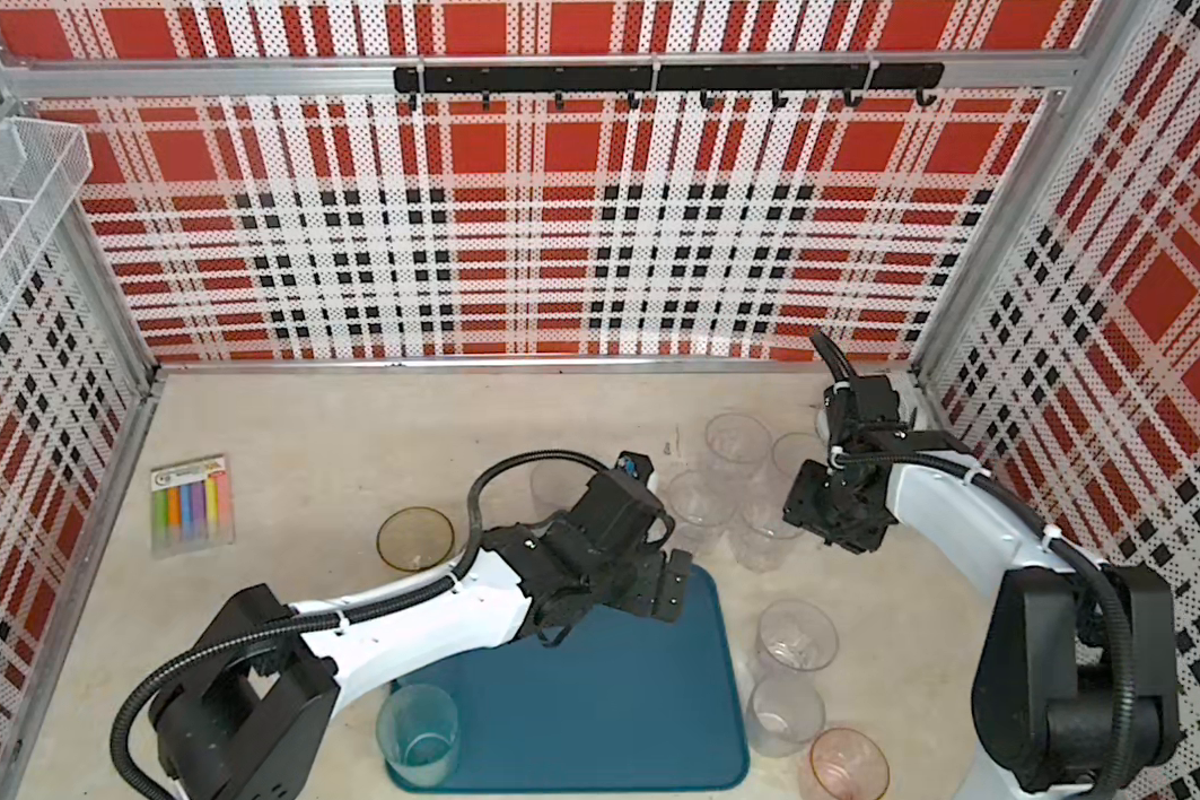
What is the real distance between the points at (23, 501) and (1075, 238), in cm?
127.3
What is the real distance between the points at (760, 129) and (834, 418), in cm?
40.6
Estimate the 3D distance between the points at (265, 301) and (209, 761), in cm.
83.8
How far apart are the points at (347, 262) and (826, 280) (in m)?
0.679
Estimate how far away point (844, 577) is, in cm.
100.6
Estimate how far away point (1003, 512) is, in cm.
58.3
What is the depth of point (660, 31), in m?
0.896
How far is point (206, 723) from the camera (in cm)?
49.4
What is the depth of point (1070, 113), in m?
0.926
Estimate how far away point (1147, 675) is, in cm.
49.3
